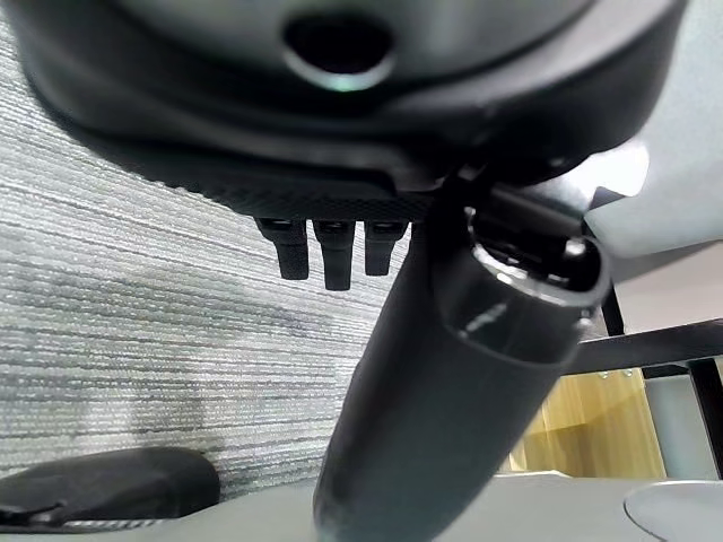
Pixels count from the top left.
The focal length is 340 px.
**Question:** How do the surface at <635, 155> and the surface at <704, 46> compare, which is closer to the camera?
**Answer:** the surface at <635, 155>

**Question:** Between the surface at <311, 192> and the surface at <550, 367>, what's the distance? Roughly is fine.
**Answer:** 50 mm

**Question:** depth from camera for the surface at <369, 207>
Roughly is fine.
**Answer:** 70 mm

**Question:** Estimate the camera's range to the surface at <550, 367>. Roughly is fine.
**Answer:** 53 mm

